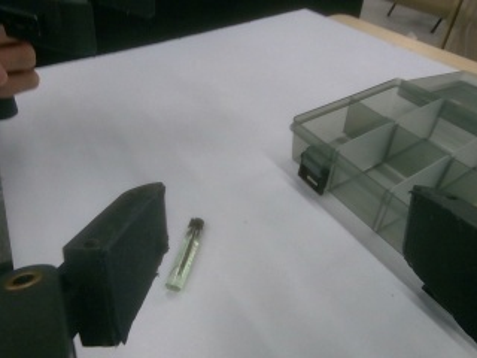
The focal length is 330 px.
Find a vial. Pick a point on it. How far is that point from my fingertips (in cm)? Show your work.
Where the fingertips would meet: at (281, 197), depth ≈ 11.2 cm
Vial: at (187, 254), depth ≈ 20.7 cm
Forward = object depth − fingertip depth = 20.7 − 11.2 = 9.5 cm
Right of the fingertips ≈ -5.3 cm
Down from the fingertips ≈ 4.2 cm
Total distance = √(forward² + right² + down²) = √(9.5² + (-5.3)² + 4.2²) = 11.7 cm
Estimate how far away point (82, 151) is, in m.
0.290
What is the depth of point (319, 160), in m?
0.232
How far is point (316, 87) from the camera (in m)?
0.373
